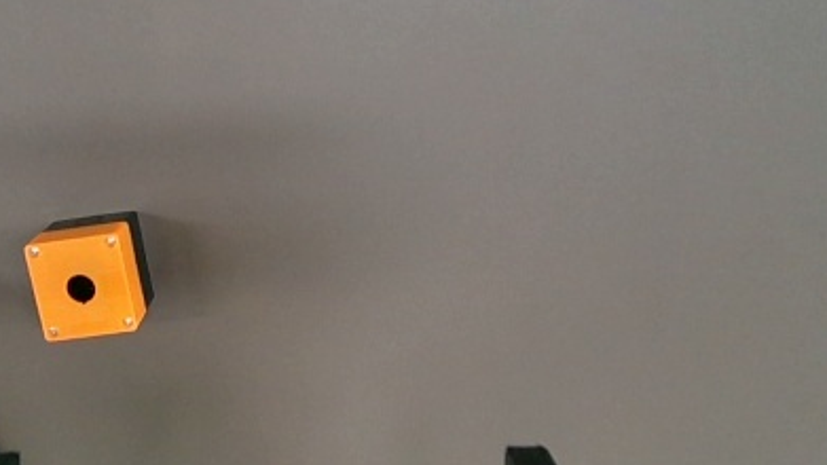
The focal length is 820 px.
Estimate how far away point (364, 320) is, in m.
0.672
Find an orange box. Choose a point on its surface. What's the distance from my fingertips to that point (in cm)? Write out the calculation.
Where the fingertips would meet: pixel (263, 463), depth ≈ 16.4 cm
Orange box: pixel (89, 267), depth ≈ 60.2 cm
Forward = object depth − fingertip depth = 60.2 − 16.4 = 43.8 cm
Right of the fingertips ≈ -15.7 cm
Down from the fingertips ≈ 1.5 cm
Total distance = √(forward² + right² + down²) = √(43.8² + (-15.7)² + 1.5²) = 46.6 cm
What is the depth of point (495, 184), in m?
0.645
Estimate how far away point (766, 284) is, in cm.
65.8
